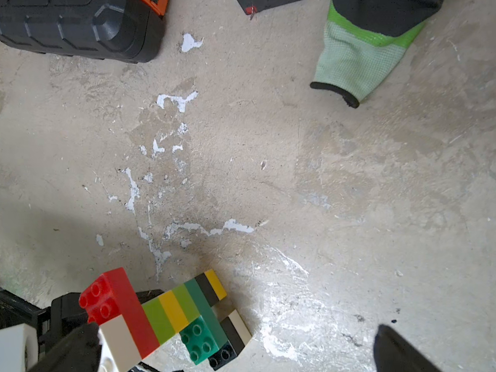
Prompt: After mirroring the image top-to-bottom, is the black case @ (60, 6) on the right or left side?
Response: left

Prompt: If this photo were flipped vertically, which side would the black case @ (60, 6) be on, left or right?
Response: left

